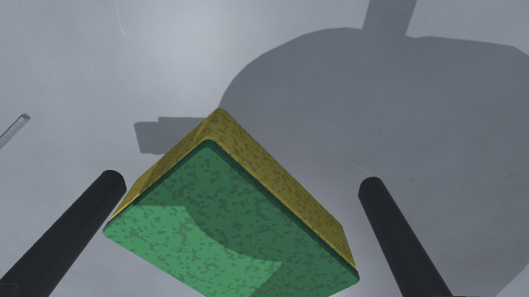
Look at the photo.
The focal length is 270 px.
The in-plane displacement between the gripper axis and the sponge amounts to 0.4 centimetres left and 1.6 centimetres down.
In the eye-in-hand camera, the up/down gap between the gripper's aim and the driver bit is 1.3 centimetres up.
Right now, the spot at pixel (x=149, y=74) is 7.0 centimetres from the gripper tips.
